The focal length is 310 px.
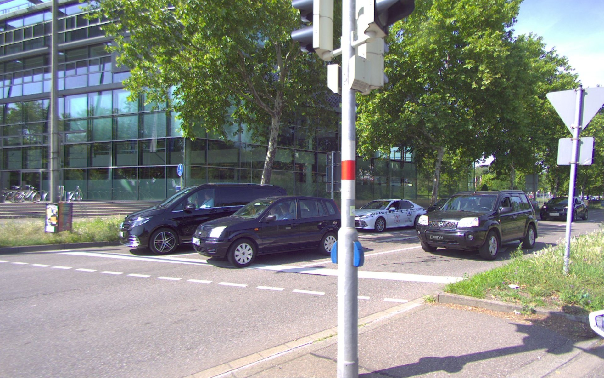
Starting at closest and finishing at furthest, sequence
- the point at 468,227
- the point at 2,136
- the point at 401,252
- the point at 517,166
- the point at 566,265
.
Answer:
the point at 566,265 < the point at 468,227 < the point at 401,252 < the point at 2,136 < the point at 517,166

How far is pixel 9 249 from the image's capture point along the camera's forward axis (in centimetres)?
838

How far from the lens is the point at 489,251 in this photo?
7279mm

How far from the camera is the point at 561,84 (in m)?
4.67

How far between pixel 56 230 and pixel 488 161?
33000mm

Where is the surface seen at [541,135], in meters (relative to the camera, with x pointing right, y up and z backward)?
(21.72, 4.86, -28.33)

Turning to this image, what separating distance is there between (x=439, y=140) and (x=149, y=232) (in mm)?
21804

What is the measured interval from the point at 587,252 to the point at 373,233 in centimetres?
635

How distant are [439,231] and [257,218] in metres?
4.46

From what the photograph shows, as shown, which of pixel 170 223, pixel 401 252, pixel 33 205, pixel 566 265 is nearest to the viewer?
pixel 566 265

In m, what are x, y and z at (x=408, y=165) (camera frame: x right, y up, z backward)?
(15.04, 3.59, -44.63)

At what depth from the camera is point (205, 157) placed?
22.9 meters

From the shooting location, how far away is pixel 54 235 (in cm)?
912

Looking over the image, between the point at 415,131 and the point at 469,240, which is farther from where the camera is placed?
the point at 415,131

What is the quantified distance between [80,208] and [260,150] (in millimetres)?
17561

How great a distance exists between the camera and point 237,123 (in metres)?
17.0

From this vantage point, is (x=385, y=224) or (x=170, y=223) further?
(x=385, y=224)

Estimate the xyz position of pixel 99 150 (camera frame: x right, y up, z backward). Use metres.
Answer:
(-28.49, 5.50, -43.12)

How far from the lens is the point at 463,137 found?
91.5 ft

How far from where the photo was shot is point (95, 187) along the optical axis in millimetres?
40527

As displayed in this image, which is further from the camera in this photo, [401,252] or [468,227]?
[401,252]

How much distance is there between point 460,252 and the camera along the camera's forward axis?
782 cm

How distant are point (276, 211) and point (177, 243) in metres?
3.35
